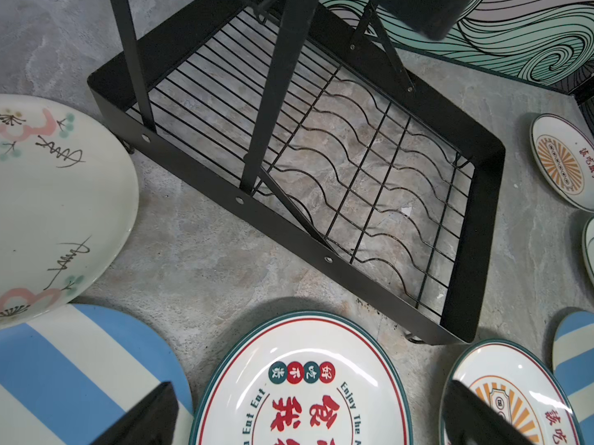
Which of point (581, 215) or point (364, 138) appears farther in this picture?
point (581, 215)

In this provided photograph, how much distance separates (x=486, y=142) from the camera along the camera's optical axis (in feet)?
1.25

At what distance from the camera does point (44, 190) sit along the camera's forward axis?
262 millimetres

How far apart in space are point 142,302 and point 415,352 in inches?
11.40

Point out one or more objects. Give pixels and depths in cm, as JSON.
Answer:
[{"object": "floral plate", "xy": [7, 203], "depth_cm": 25.1}]

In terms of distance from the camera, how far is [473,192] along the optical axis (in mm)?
380

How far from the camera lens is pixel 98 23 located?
35.2 centimetres

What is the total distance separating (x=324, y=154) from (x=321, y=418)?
274 millimetres

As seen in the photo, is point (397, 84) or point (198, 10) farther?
point (397, 84)

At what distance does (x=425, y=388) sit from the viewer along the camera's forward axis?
0.965ft

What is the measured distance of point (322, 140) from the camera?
0.36 metres

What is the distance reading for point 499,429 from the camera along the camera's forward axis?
6.6 cm

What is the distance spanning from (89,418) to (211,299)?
11.9 cm

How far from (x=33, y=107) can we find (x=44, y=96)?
36 mm

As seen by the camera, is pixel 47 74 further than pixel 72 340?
Yes

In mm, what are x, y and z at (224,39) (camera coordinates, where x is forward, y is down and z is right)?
(385, -229, -96)

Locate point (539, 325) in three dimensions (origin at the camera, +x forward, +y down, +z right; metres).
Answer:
(0.372, 0.138, 0.346)

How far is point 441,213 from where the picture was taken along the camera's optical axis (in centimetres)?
37.6
